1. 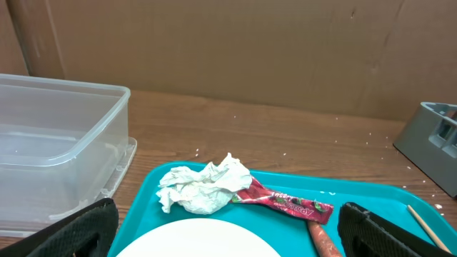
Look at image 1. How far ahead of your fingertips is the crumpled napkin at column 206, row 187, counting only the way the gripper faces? 0.146 m
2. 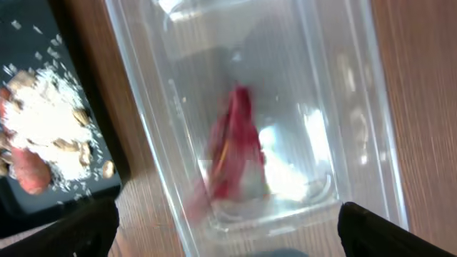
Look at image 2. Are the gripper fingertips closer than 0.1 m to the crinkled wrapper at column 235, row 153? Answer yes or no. no
